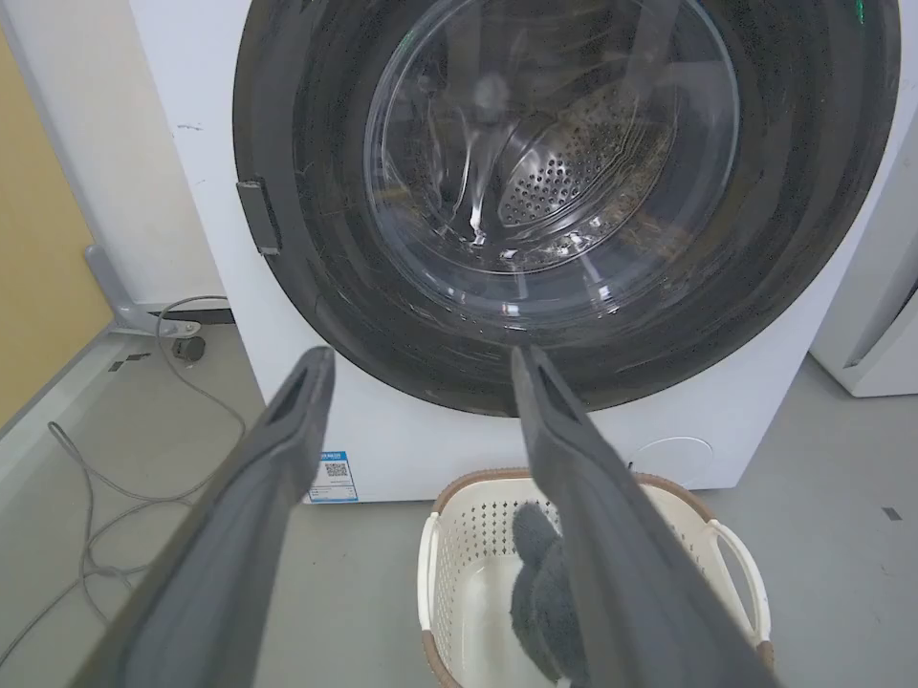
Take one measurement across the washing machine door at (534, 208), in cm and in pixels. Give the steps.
Real span ≈ 48.4 cm
Endpoints: (243, 208), (858, 208)
Apparent span = 858 - 243 = 615 px
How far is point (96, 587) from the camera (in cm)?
62.0
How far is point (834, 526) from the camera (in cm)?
60.5
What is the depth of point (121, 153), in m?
0.89
